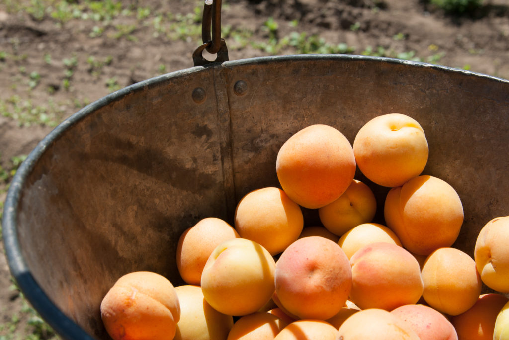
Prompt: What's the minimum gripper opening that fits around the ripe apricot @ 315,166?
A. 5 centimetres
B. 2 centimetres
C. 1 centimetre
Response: A. 5 centimetres

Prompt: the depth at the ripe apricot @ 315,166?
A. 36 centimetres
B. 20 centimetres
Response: A. 36 centimetres

